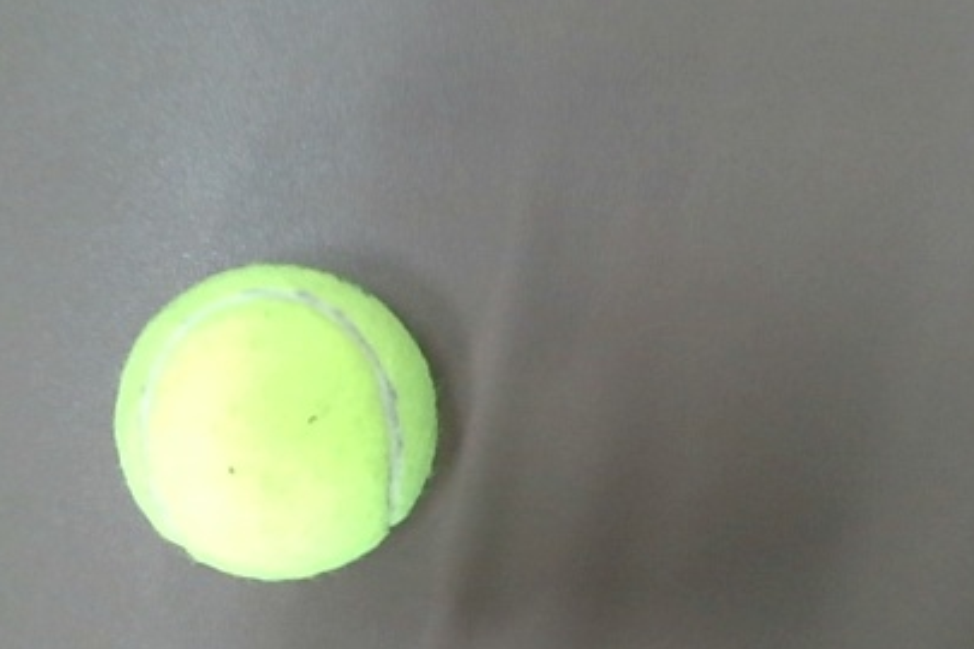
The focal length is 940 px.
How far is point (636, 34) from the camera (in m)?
0.21
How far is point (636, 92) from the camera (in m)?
0.22
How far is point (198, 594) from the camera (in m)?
0.23
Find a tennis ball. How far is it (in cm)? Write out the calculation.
Location: (277, 424)
Edges: (162, 535), (387, 311)
Size in the image = √((387 − 162)² + (535 − 311)²) = 317 px
Actual size ≈ 6.5 cm
Distance from the camera = focal length × actual size / size in the image = 940 × 6.5 / 317 = 19.3 cm
